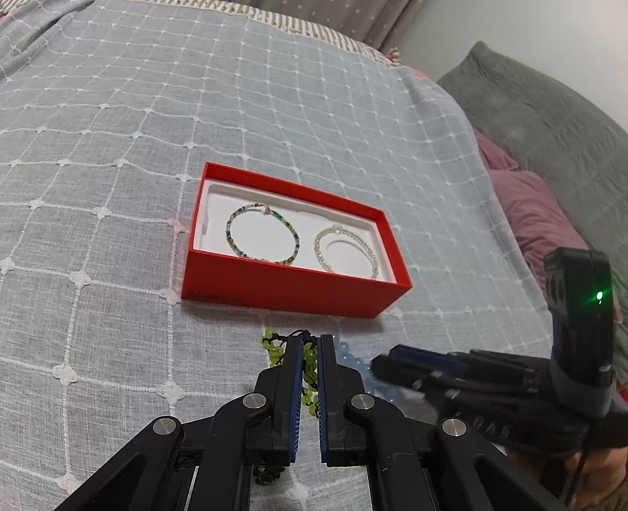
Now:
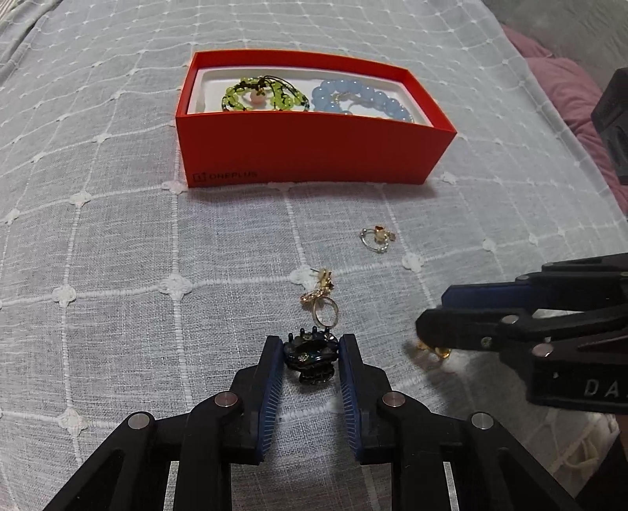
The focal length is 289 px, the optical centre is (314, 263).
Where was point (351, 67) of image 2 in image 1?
[336, 205]
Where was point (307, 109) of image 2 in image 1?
[293, 249]
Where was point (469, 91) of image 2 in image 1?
[431, 213]
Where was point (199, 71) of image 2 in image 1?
[206, 182]
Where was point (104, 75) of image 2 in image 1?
[109, 126]
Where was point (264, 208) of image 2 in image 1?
[245, 334]
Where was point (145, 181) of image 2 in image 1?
[143, 281]
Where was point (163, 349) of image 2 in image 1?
hidden
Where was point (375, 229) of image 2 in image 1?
hidden
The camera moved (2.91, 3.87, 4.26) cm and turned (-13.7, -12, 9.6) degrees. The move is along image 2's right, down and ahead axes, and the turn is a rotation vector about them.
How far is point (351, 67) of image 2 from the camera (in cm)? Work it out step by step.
In image 1: (336, 205)
Lens distortion: too large to triangulate
Depth by eye ≈ 19.7 cm
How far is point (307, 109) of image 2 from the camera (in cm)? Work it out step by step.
In image 1: (293, 249)
Lens distortion: too large to triangulate
Depth by eye ≈ 17.5 cm
